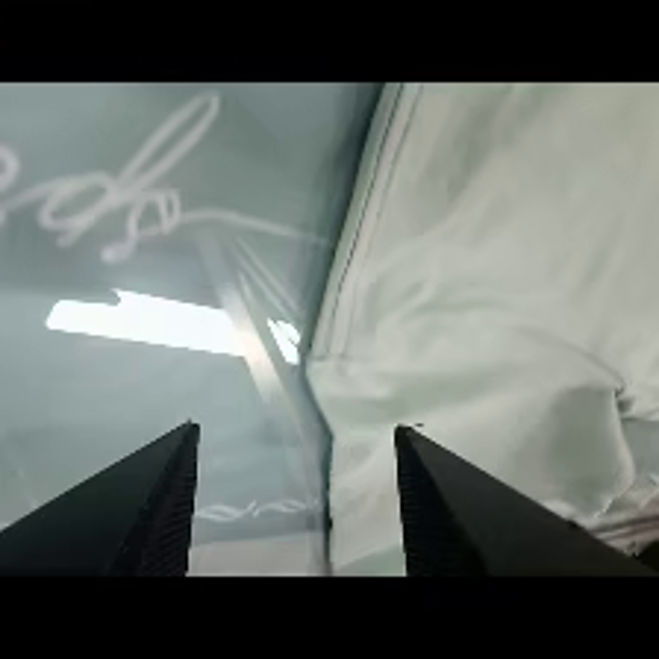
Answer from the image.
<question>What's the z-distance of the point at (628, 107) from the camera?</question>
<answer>That's 24.9 centimeters.</answer>
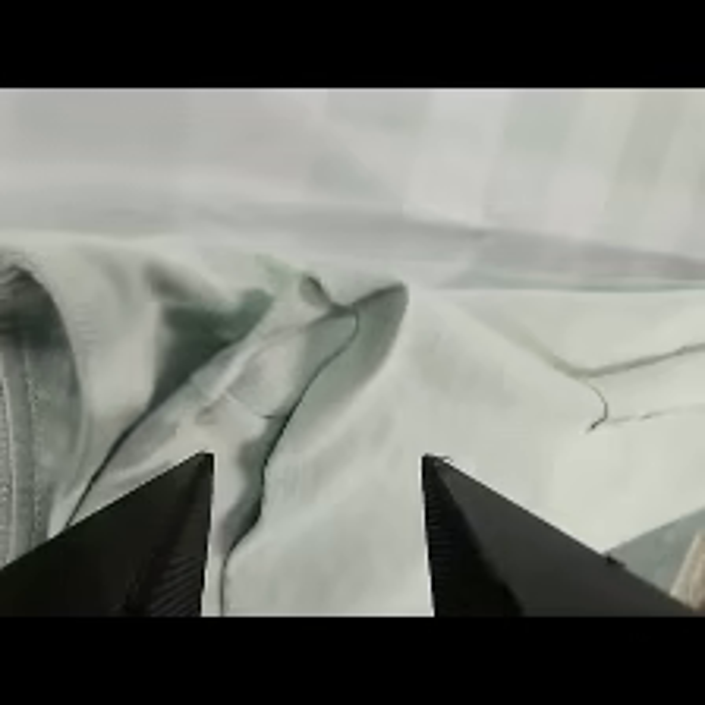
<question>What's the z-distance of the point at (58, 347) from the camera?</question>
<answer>That's 16.9 centimeters.</answer>
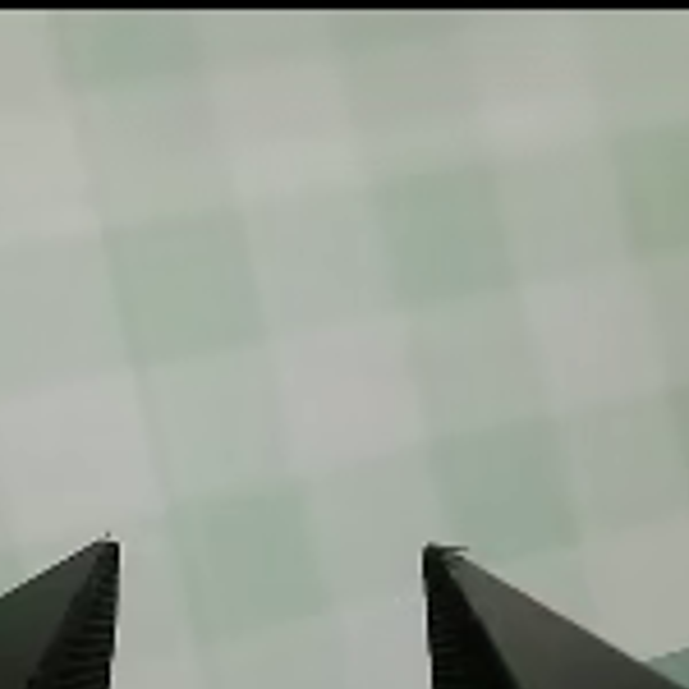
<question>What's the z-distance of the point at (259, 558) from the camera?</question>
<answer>That's 30.1 centimeters.</answer>
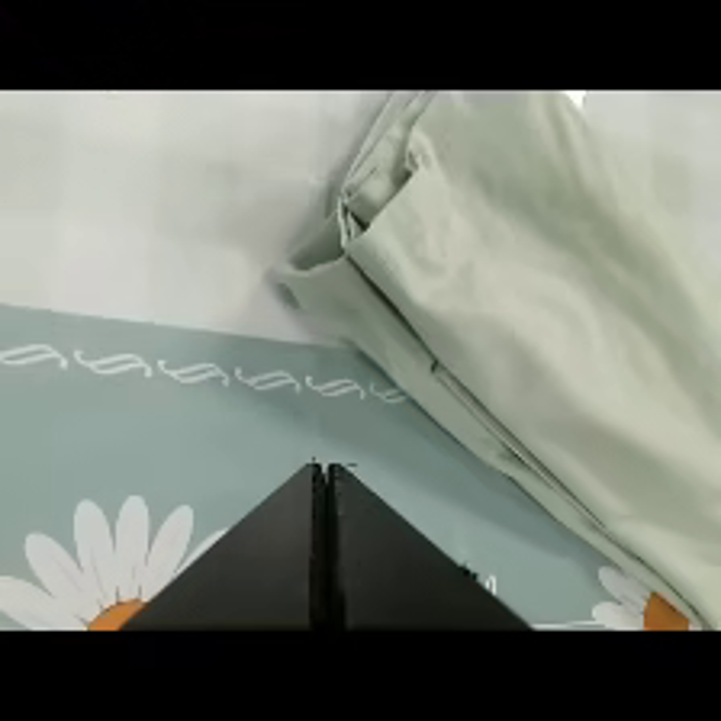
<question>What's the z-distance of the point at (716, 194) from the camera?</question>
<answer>That's 51.4 centimeters.</answer>
